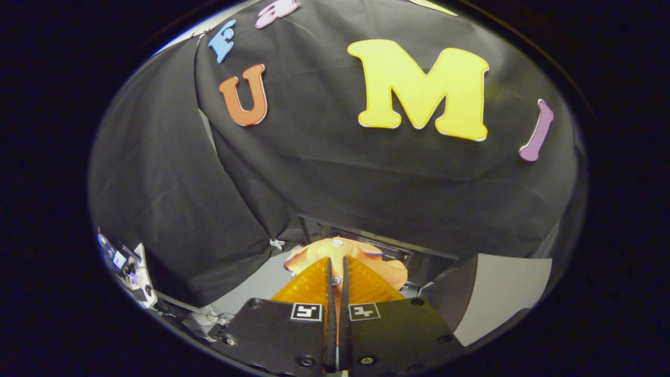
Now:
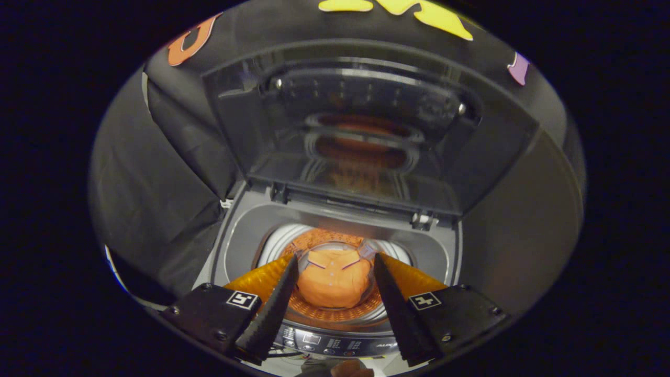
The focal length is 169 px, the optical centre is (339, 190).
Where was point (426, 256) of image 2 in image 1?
hidden
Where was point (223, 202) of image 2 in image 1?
[272, 241]
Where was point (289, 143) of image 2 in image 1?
hidden
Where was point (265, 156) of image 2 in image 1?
hidden
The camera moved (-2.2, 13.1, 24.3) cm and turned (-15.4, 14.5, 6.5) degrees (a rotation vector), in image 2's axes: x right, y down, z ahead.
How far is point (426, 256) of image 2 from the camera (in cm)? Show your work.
Same point in image 1: hidden, so can't triangulate
Depth by eye ≈ 20.1 cm
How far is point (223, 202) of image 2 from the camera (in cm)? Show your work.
Same point in image 1: (272, 241)
Lens distortion: too large to triangulate
Depth by eye ≈ 96.3 cm
